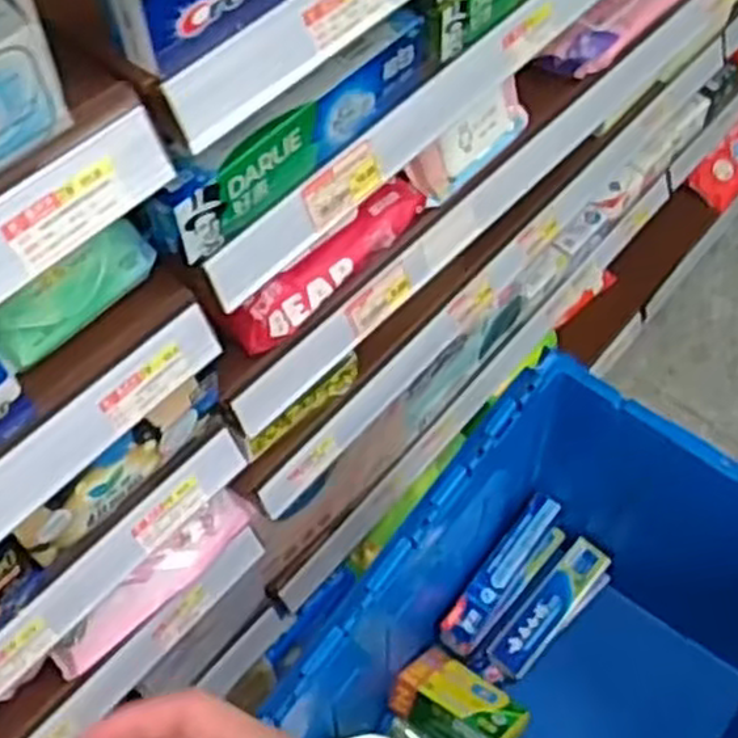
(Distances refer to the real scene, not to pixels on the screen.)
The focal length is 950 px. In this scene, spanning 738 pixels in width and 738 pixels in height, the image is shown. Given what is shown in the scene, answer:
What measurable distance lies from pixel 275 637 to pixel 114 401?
70.8 centimetres

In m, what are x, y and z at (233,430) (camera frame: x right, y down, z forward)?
(-0.112, 0.050, 0.798)

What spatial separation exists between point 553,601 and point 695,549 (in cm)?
18.6

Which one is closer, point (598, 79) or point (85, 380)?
point (85, 380)

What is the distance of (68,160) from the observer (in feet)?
1.534

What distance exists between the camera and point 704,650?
1.151 meters

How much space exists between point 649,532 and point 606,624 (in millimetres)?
141

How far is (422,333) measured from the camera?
3.427ft

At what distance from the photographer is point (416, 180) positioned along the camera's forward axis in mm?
853

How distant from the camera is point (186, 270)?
634 mm

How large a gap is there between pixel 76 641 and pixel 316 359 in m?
0.335

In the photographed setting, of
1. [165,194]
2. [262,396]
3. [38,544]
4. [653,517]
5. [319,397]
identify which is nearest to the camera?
[165,194]

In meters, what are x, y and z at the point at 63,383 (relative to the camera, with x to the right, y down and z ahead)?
(-0.193, 0.009, 0.610)

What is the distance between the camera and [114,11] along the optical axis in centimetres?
47.2

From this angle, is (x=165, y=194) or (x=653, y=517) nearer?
(x=165, y=194)

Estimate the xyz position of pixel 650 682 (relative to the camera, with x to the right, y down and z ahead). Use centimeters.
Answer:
(34.4, 38.1, 116.7)

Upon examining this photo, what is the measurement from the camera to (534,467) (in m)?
1.179

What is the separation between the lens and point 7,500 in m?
0.591

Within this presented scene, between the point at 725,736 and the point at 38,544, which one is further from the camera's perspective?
the point at 725,736

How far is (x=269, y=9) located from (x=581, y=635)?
2.945ft

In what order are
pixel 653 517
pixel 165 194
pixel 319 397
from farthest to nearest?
pixel 653 517, pixel 319 397, pixel 165 194

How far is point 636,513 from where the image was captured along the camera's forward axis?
113.0 cm

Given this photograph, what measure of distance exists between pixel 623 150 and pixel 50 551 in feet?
3.052
